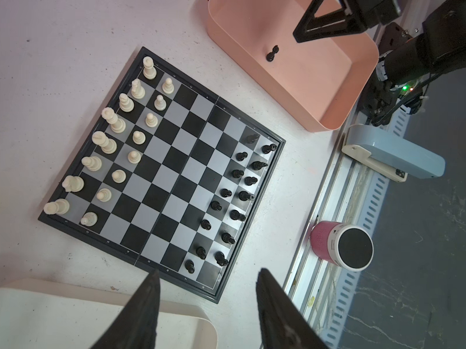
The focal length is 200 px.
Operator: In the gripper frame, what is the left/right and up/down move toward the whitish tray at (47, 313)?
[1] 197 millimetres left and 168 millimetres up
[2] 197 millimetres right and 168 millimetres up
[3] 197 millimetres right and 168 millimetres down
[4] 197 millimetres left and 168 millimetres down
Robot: [4] 197 millimetres left and 168 millimetres down
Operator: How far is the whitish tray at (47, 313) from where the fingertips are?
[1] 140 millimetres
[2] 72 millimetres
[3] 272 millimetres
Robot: [3] 272 millimetres
